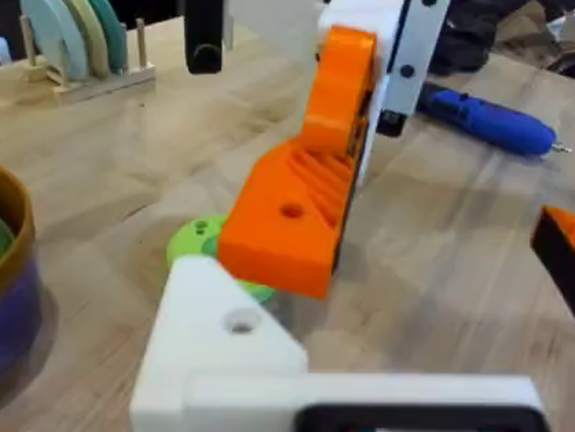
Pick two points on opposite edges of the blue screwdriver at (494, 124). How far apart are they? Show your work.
True size ≈ 4.6 cm
Edges: (489, 143), (501, 106)
Size in pixels = sqrt((501 - 489)^2 + (143 - 106)^2) = 39 px
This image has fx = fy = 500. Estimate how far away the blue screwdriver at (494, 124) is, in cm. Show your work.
Distance = focal length * true size / size in pixels = 500 * 4.6 / 39 = 59.0 cm
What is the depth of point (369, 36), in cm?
18.7
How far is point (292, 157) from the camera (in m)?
0.188
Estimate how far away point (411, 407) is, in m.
0.081
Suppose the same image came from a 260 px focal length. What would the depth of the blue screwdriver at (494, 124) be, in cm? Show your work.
Distance = focal length * true size / size in pixels = 260 * 4.6 / 39 = 30.7 cm
